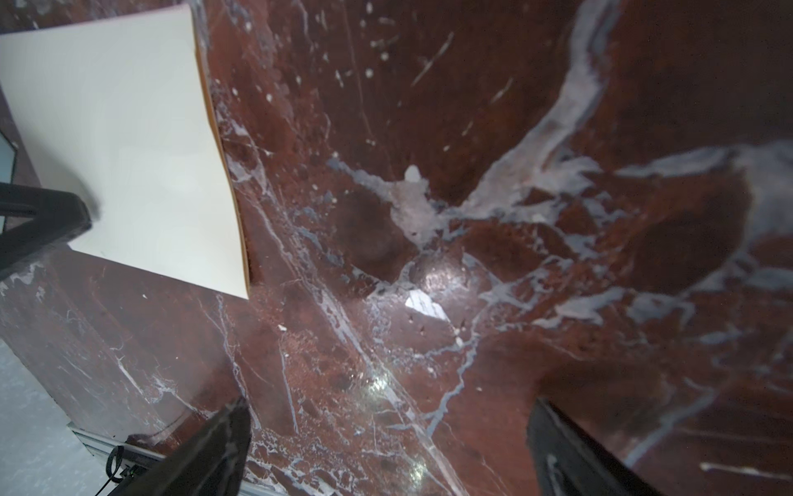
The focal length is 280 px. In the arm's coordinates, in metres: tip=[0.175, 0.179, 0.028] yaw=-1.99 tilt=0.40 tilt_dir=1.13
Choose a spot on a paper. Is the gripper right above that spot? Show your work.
Paper: pixel (103, 88)
Spot straight below the gripper: (411, 357)
Gap right in the picture ~ -0.145 m
Gap up in the picture ~ 0.093 m
Picture right, in the arm's axes = (cos(yaw), sin(yaw)) = (cos(-1.99), sin(-1.99)) = (-0.407, -0.913)
Picture up, in the arm's axes = (-sin(yaw), cos(yaw)) = (0.913, -0.407)
Move = gap right * picture right + gap up * picture up = -0.145 * (-0.407, -0.913) + 0.093 * (0.913, -0.407) = (0.144, 0.095) m
New position = tip + move = (0.175, 0.179) + (0.144, 0.095) = (0.319, 0.274) m
Distance to move = sqrt(0.144**2 + 0.095**2) = 0.173 m
Lined up (within 0.02 m)? 0.173 >= 0.02, so no
